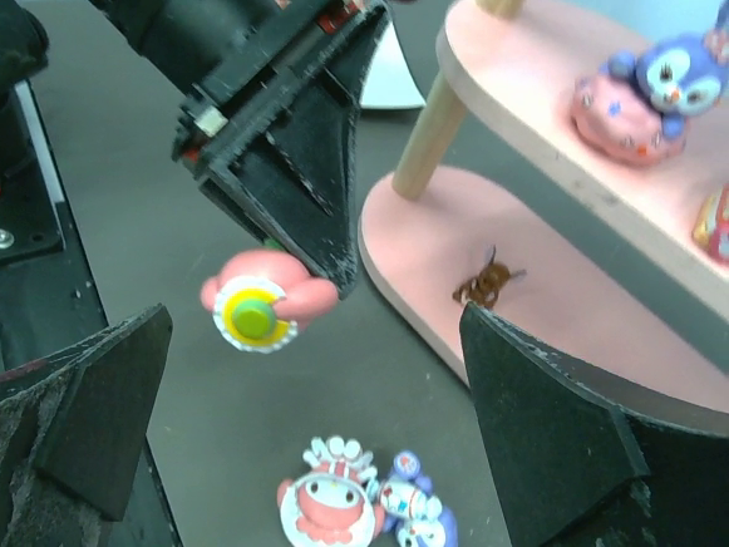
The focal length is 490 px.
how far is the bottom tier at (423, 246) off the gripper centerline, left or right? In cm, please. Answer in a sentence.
Centering the tool tip on the bottom tier at (423, 246) calls for a sideways translation of 8.2 cm to the right.
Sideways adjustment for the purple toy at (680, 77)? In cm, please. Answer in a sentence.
Lining my fingers up with the purple toy at (680, 77) takes a sideways move of 14.9 cm to the right.
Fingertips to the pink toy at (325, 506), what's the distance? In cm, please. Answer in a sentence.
The Euclidean distance from the gripper fingertips to the pink toy at (325, 506) is 15.9 cm.
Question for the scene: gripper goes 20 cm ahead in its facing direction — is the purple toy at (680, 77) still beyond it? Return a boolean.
false
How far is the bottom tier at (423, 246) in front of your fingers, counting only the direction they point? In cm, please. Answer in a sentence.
The fingertips would draw even with the bottom tier at (423, 246) after a forward move of 17.8 cm.
